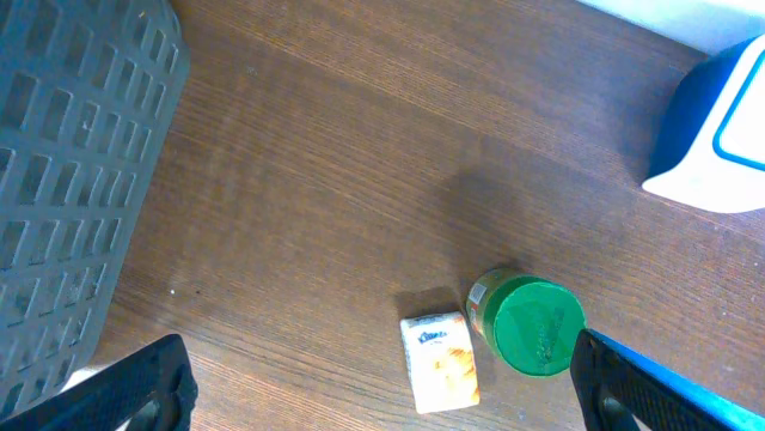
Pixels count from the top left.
Please report the left/right offset of the dark grey basket at pixel [93, 53] from the gripper.
Answer: Roughly 6.4 inches left for the dark grey basket at pixel [93, 53].
Ignoring left-right and up-down, how far ahead of the fingers along the gripper's pointing direction is the dark grey basket at pixel [93, 53]?
Answer: About 6.5 inches along the axis.
